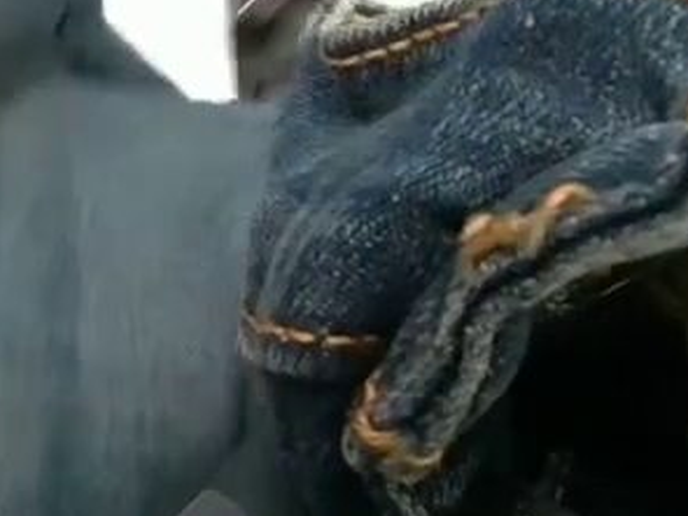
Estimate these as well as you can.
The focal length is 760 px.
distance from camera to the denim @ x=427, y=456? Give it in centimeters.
7.1 cm
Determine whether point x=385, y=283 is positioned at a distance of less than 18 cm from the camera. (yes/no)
yes
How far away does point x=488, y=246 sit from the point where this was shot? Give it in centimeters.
6.9 cm
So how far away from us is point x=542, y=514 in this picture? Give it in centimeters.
7.0 cm
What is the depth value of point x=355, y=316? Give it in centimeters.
7.4 cm
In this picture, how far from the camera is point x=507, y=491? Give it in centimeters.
7.5 cm
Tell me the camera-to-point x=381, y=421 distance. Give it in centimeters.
7.1 cm
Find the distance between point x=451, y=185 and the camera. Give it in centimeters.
7.2 cm
